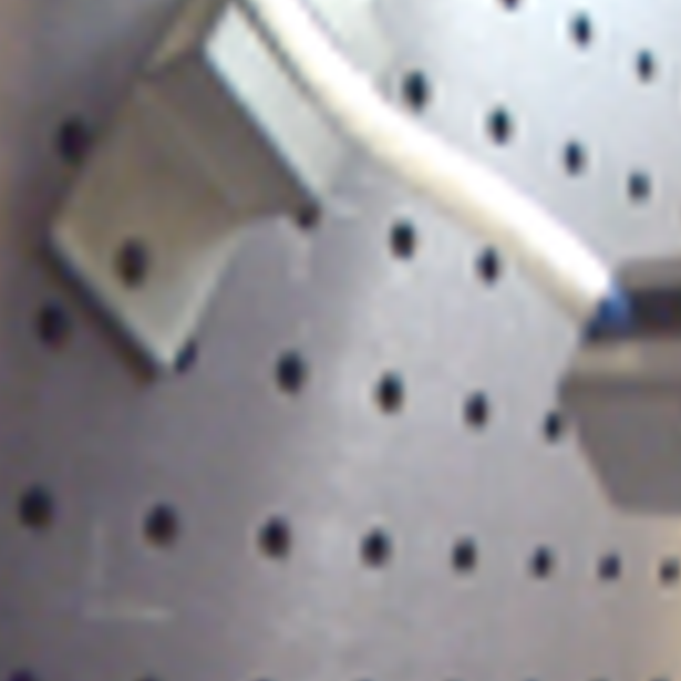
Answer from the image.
Report the point-to-point distance between the point at column 325, row 562 and the point at column 634, row 675. Measure in centimeters.
Answer: 9.9 centimeters.
Could you estimate how far the point at column 314, row 531 is from the camera in centimeters?
Answer: 21.0 centimeters.
What's the distance from my viewpoint to the point at column 15, row 438 in centimeters?
Answer: 17.6 centimeters.
